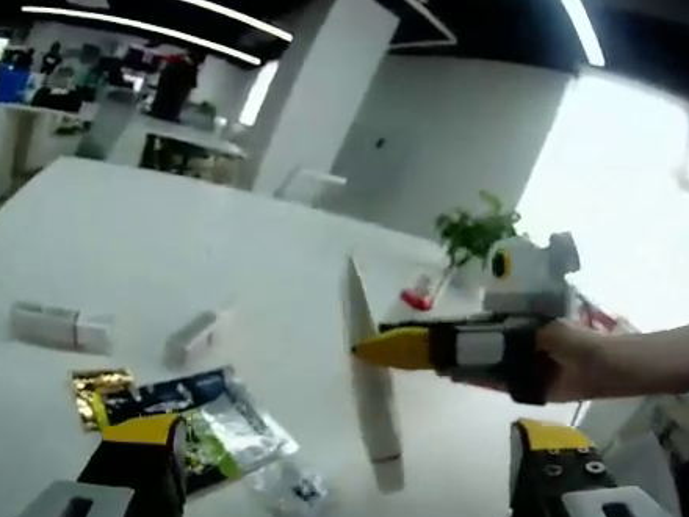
farther from camera: the spot at <508, 155> or the dark sachet at <193, 425>?
[1] the dark sachet at <193, 425>
[2] the spot at <508, 155>

2

Report the depth value at the gold packet at <101, 389>.
[1] 48 centimetres
[2] 22 centimetres

2

Tell me how far into the scene the spot at <348, 209> sits, measured from the camera.
[1] 1005 centimetres
[2] 621 centimetres
[3] 1625 centimetres
[4] 384 centimetres

4

what is distance of the white tube at <373, 384> to the camera
[1] 30 centimetres
[2] 22 centimetres

2

What's the camera depth reading for the spot at <169, 401>?
[1] 13 centimetres
[2] 3 centimetres
[3] 7 centimetres
[4] 26 centimetres

4

Any idea how far the gold packet at <101, 389> is from the white tube at <373, 384>?
[1] 12 centimetres
[2] 24 centimetres

2

What distance separates the spot at <526, 188> from the camera?
[1] 490 centimetres
[2] 2072 centimetres
[3] 1008 centimetres
[4] 239 centimetres

4

